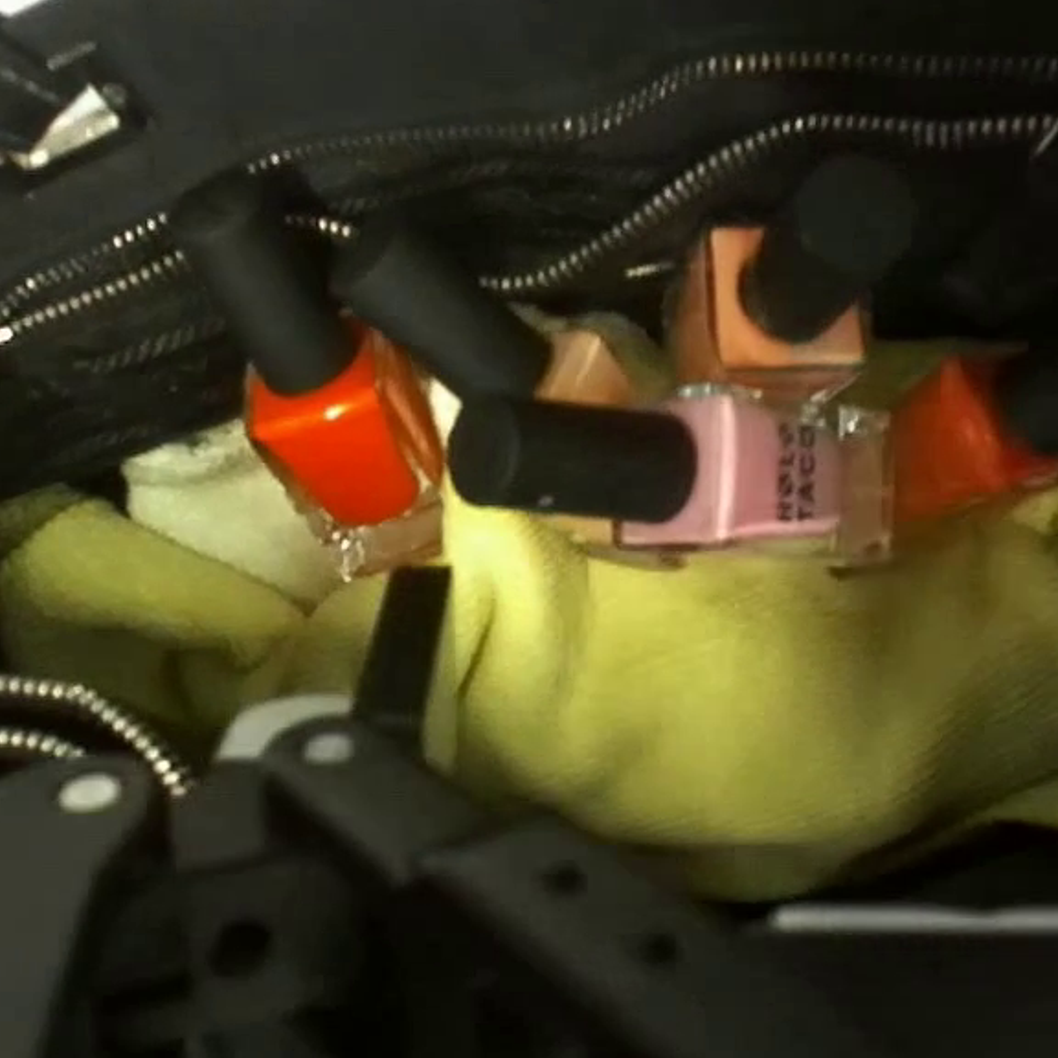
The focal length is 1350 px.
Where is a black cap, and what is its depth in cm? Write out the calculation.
Position in the image: (840, 232)
Endpoints: (783, 207), (873, 288)
Span in the image = √((873 − 783)² + (288 − 207)²) = 121 px
True span ≈ 1.7 cm
Distance = focal length × true span ÷ span in the image = 1350 × 1.7 ÷ 121 = 19.0 cm
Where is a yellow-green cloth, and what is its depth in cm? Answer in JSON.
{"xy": [774, 715], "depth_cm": 24.3}
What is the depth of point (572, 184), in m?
0.217
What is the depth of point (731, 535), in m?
0.210
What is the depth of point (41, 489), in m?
0.255
